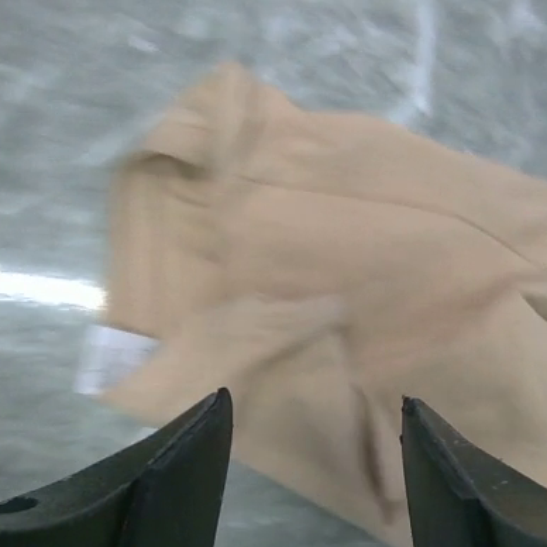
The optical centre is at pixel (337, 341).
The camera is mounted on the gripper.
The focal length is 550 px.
Please report the offset of the small white tag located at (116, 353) from the fingertips as a signed x, y, z triple in centimetres along the camera axes x right, y up, z backward.
Answer:
[-9.8, 1.2, -10.9]
